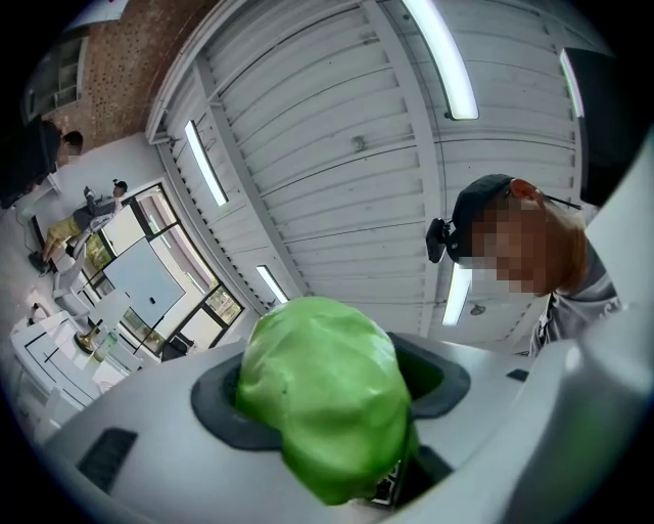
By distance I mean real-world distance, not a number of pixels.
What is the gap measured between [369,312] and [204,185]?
3.659 m

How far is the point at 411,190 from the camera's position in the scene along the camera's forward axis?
130.5 cm

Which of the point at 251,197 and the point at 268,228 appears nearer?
the point at 251,197

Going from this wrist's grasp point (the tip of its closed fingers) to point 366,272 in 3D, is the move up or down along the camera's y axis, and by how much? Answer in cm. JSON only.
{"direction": "down", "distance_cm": 9.9}

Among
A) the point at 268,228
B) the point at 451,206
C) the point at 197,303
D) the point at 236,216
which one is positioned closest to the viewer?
the point at 451,206

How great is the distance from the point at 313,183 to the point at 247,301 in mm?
3389

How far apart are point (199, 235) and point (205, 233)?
0.485 ft

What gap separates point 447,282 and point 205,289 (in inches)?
181.18

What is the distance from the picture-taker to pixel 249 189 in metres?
1.717

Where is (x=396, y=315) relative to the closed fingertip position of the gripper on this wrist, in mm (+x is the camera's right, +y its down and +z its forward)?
(1160, 871, 2329)

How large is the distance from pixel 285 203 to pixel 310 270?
1096 millimetres

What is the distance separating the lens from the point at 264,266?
2.180 metres

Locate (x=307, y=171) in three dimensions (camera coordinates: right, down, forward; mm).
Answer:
(-231, -969, 1511)

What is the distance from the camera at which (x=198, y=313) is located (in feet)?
8.934

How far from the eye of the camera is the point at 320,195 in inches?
64.77

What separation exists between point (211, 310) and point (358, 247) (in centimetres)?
352.5

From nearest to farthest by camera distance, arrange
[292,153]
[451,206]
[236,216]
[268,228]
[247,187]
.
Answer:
1. [451,206]
2. [292,153]
3. [247,187]
4. [268,228]
5. [236,216]

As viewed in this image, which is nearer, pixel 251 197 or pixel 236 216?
pixel 251 197

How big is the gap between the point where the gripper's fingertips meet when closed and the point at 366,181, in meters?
1.580

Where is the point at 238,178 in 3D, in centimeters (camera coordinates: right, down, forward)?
(-108.2, -100.0, 157.4)

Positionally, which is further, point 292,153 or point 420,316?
point 420,316

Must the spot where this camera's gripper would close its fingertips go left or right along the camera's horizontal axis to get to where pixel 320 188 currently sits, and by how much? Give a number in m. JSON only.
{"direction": "left", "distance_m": 0.098}

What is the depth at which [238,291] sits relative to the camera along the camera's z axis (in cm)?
346.8

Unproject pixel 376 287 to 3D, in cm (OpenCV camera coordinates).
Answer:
(70.1, 37.1, 218.8)

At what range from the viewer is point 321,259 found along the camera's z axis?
221.9cm

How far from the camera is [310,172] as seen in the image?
4.951 feet

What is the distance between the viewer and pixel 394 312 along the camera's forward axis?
240.3 cm
